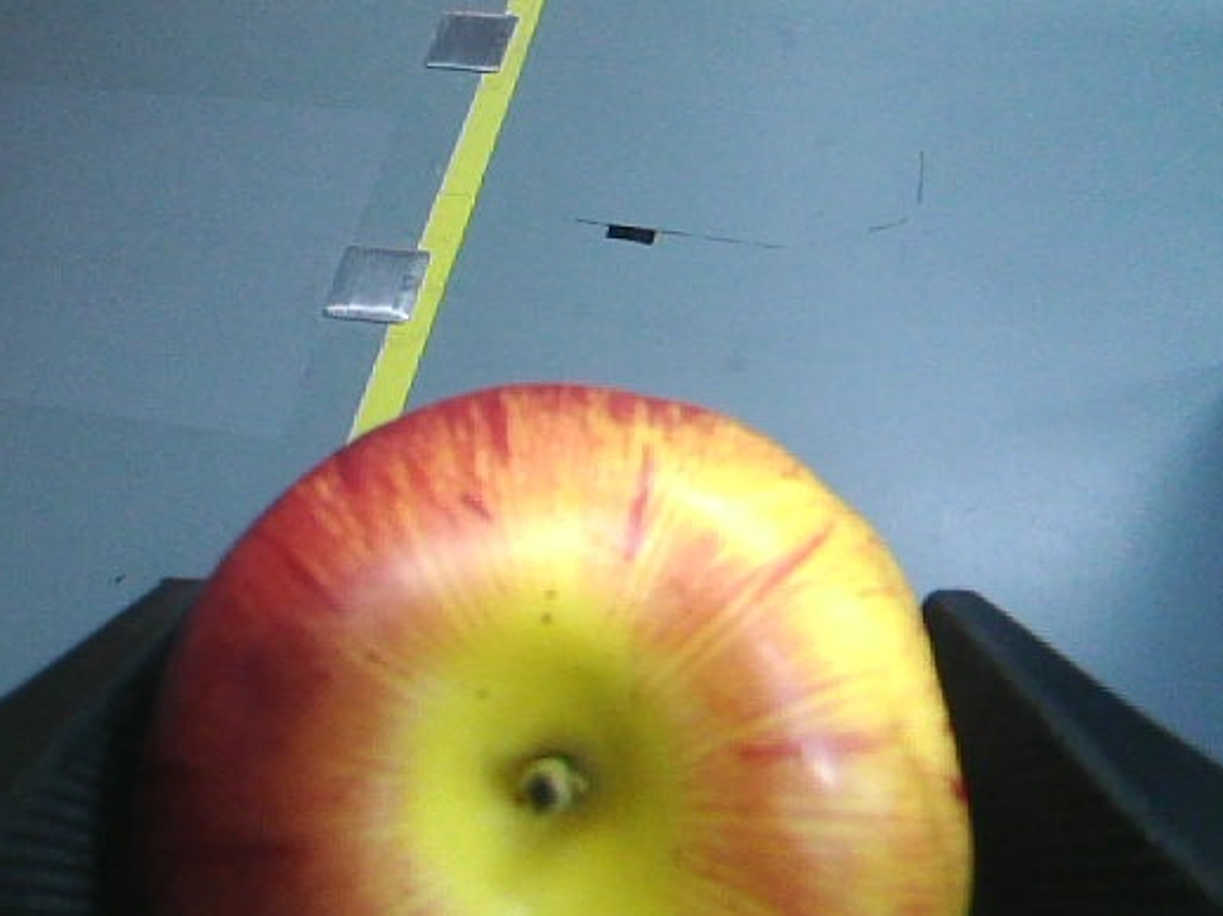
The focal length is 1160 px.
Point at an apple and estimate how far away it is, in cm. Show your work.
Position in the image: (556, 692)
Endpoints: (164, 683), (936, 683)
Apparent size = 936 − 164 = 772 px
Actual size ≈ 6.5 cm
Depth = focal length × actual size / apparent size = 1160 × 6.5 / 772 = 9.8 cm
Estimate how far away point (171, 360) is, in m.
1.479
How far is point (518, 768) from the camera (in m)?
0.093
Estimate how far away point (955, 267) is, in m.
1.379
